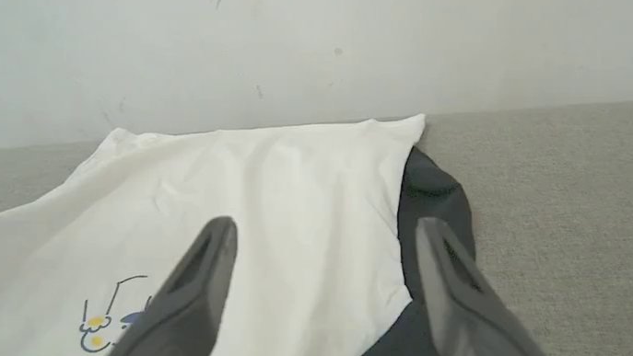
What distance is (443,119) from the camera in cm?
47.7

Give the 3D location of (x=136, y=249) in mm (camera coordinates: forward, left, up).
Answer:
(330, 129, -52)

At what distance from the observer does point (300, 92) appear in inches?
26.40

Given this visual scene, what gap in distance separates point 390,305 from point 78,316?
0.628 ft

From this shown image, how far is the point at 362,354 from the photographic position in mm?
224

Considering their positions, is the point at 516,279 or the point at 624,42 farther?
the point at 624,42

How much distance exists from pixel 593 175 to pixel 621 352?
165 millimetres

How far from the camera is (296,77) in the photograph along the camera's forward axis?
66.0 cm

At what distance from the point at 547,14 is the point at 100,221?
1.833 ft

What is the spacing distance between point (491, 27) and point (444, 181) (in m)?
0.36

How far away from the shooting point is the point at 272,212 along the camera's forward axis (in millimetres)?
344

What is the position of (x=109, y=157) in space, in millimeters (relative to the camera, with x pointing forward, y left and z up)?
(489, 221, 22)

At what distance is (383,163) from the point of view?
339 millimetres

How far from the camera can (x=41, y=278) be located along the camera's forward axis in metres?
0.32

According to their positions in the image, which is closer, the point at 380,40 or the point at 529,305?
the point at 529,305

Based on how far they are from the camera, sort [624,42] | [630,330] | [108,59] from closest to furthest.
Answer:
[630,330], [624,42], [108,59]

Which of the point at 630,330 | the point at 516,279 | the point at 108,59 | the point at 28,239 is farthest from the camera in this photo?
the point at 108,59

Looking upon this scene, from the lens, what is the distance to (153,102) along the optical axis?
720 millimetres

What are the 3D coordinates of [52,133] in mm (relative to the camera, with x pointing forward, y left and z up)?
(782, 451, 76)

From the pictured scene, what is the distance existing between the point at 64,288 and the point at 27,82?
57.5 cm

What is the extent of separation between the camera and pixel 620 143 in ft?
1.25

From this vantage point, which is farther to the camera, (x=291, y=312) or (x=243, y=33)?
(x=243, y=33)

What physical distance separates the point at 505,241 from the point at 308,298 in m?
0.13
